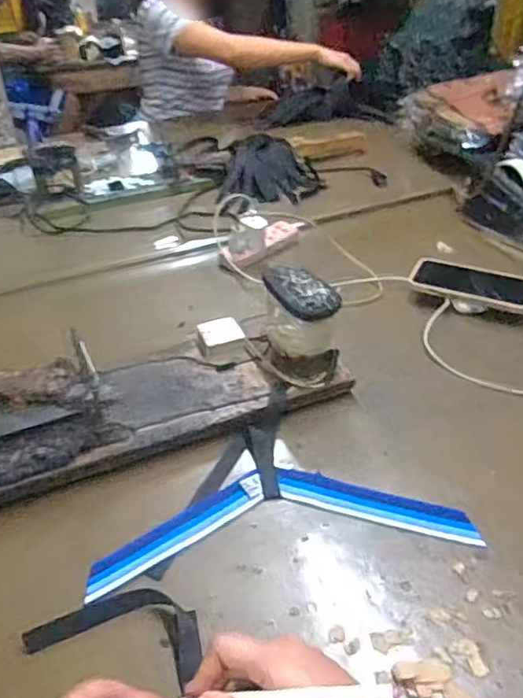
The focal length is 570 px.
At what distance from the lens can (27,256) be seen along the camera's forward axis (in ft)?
3.341

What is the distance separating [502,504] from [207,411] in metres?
0.295

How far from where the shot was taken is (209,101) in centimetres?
186.4

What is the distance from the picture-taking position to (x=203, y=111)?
72.99 inches

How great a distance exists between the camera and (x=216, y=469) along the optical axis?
0.583 m

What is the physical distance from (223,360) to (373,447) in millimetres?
197

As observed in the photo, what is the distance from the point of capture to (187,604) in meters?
0.477

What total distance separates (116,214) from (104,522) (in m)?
0.744

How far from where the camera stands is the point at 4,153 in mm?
1574

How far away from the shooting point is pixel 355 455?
1.961 feet

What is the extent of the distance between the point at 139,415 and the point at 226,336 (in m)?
0.153

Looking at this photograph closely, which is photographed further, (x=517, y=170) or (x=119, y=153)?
(x=119, y=153)

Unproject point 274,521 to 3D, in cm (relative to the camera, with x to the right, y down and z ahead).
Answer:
(1.1, 15.5, 52.7)

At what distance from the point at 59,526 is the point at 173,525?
10.5cm

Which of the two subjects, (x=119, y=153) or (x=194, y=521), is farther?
(x=119, y=153)

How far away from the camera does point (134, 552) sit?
0.512 metres

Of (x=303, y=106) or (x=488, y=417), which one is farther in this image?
(x=303, y=106)

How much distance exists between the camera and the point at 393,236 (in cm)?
102.1

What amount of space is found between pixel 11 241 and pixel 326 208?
0.613 meters

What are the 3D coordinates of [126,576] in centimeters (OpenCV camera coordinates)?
(-11.7, 19.4, 49.3)

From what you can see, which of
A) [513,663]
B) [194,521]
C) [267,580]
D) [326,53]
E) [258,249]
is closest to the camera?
[513,663]

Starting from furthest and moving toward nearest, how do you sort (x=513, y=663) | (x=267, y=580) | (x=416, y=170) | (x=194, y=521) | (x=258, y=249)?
(x=416, y=170) > (x=258, y=249) > (x=194, y=521) > (x=267, y=580) > (x=513, y=663)

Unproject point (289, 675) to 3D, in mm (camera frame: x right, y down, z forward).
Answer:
(16, 206, 373)
